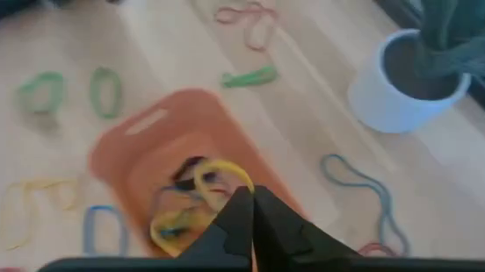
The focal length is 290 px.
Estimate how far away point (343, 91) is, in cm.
37.9
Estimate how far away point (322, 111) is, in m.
0.370
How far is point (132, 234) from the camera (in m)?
0.322
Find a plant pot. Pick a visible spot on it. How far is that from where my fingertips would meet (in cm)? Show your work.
Where the fingertips would meet: pixel (243, 205), depth ≈ 10.9 cm
Plant pot: pixel (397, 99), depth ≈ 29.8 cm
Ahead = object depth − fingertip depth = 29.8 − 10.9 = 18.9 cm
Right of the fingertips ≈ 18.0 cm
Down from the fingertips ≈ -7.9 cm
Straight-line distance = √(ahead² + right² + down²) = √(18.9² + 18.0² + (-7.9)²) = 27.3 cm
